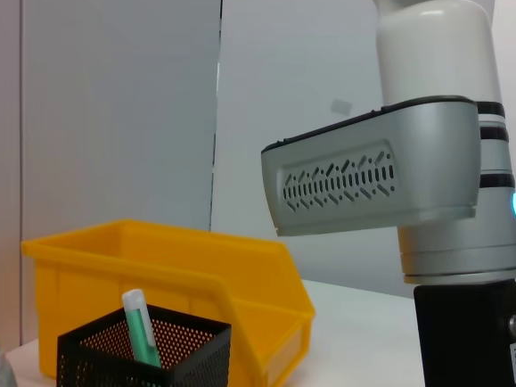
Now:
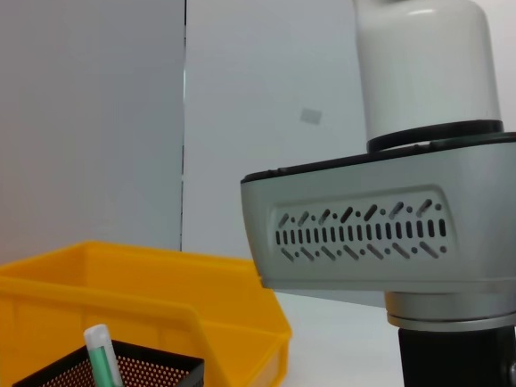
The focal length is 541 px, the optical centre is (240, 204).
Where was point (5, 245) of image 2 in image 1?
[47, 220]
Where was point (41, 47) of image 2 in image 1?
[85, 34]
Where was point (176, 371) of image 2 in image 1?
[204, 334]
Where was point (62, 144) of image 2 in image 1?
[102, 127]
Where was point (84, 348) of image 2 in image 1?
[121, 309]
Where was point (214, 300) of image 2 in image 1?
[241, 278]
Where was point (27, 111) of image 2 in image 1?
[70, 94]
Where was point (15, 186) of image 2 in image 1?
[58, 165]
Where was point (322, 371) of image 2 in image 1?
[343, 352]
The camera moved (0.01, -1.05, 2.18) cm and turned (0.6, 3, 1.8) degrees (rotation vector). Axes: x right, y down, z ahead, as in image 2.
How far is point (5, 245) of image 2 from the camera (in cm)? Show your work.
Same point in image 1: (47, 220)
Lens distortion: small
Corrected for the turn = (47, 220) rotated by (-0.6, -3, -1.8) degrees = (15, 233)
Disparity in y = 233 − 245 = -12 px
Pixels from centre = 233 − 204 = 29 px
Depth = (focal length × move down − pixels from centre × move ahead) / disparity = (541 × (-1.05) − 29 × 2.18) / (-12) = (-568.05 − 63.22) / (-12) = -631.27 / (-12) = 52.6 cm
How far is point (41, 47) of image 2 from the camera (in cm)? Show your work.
Same point in image 1: (85, 34)
Lens distortion: small
Corrected for the turn = (85, 34) rotated by (-0.6, -3, -1.8) degrees = (49, 43)
Disparity in x = 49 − 41 = 8 px, too small to triangulate
Estimated depth ≈ 55.4 cm
